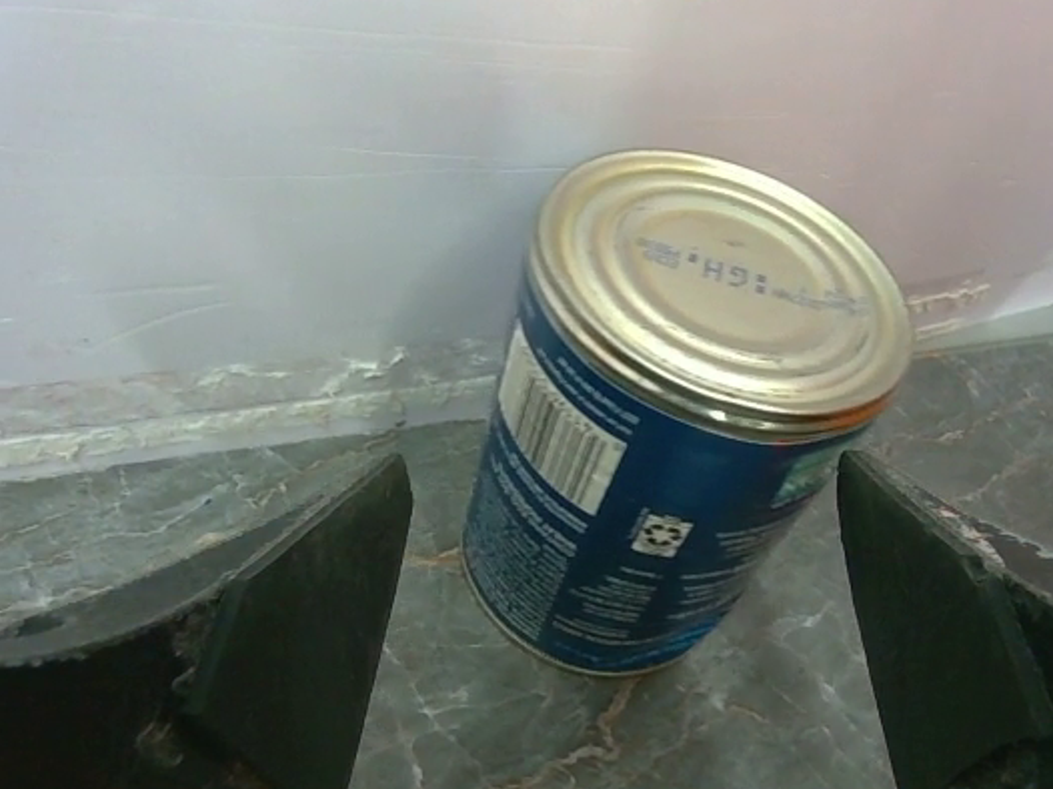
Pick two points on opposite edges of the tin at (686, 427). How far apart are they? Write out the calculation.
Physical size: about 13.4 cm
Endpoints: (622, 674), (754, 170)
Size in pixels = sqrt((754 - 622)^2 + (674 - 170)^2) = 521 px
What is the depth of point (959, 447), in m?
0.318
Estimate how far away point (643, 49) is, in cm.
19.0
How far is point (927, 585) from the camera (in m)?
0.101
